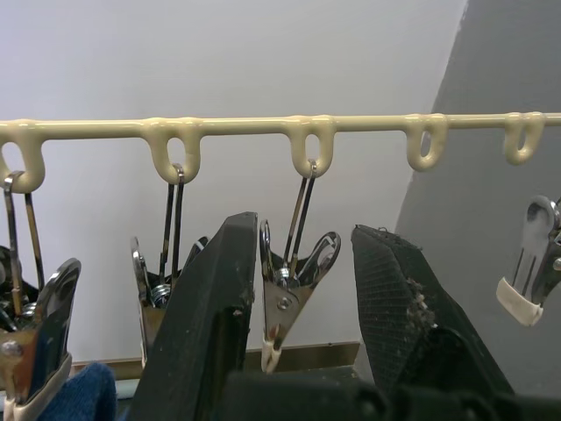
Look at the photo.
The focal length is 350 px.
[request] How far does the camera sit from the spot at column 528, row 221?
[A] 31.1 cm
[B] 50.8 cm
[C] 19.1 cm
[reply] C
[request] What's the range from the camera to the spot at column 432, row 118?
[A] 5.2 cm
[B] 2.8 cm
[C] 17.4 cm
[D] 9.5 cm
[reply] C
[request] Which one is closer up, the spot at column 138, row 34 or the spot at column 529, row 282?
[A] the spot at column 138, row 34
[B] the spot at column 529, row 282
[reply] B
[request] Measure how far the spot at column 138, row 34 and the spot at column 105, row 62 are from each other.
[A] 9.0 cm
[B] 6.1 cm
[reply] B
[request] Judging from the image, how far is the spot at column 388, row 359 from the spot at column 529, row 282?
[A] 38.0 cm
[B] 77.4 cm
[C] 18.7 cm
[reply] C
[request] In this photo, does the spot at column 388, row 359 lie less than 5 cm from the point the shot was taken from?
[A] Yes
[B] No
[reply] B
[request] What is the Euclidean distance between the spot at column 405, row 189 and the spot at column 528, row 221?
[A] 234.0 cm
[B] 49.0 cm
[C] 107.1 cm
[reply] B
